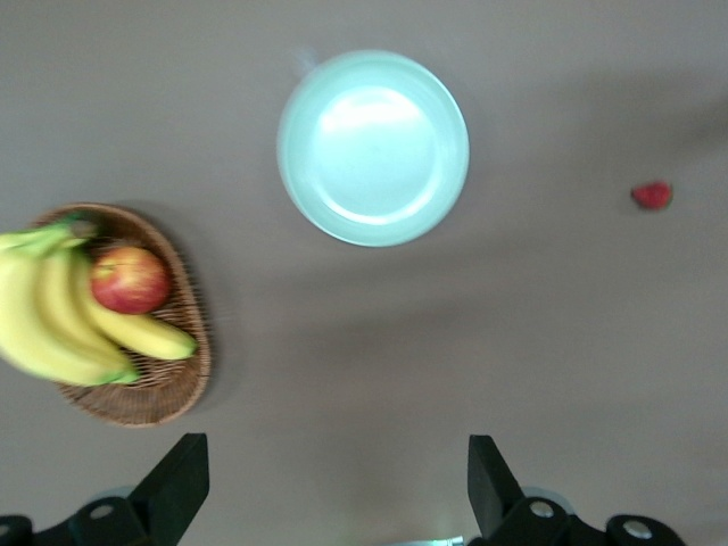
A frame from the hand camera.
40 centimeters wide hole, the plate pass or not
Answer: yes
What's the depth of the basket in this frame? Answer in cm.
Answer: around 53.9 centimeters
